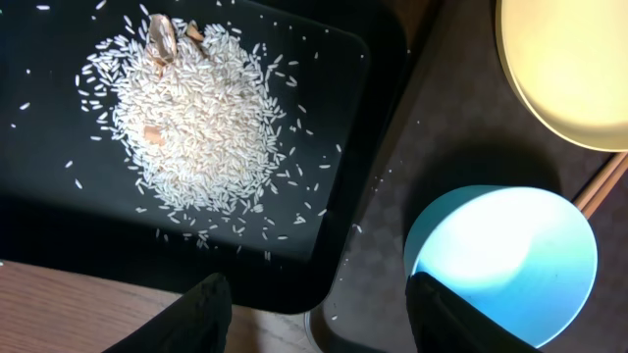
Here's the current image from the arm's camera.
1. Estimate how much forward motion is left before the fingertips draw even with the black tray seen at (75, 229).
about 4.1 in
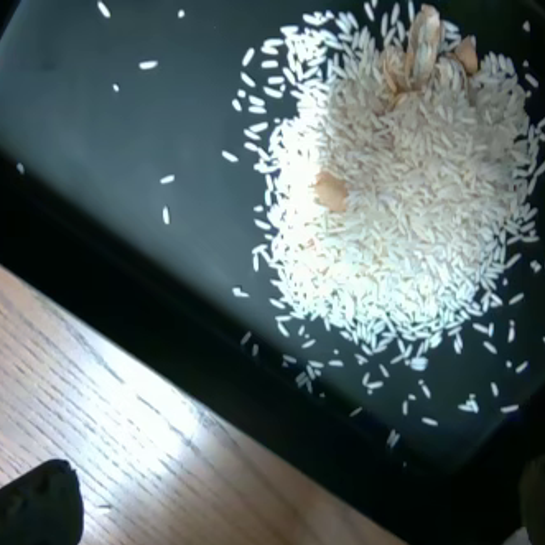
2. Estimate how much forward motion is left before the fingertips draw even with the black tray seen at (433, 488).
about 4.0 in
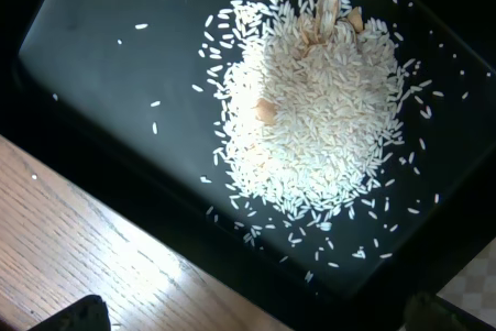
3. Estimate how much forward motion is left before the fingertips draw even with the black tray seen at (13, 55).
about 5.4 in
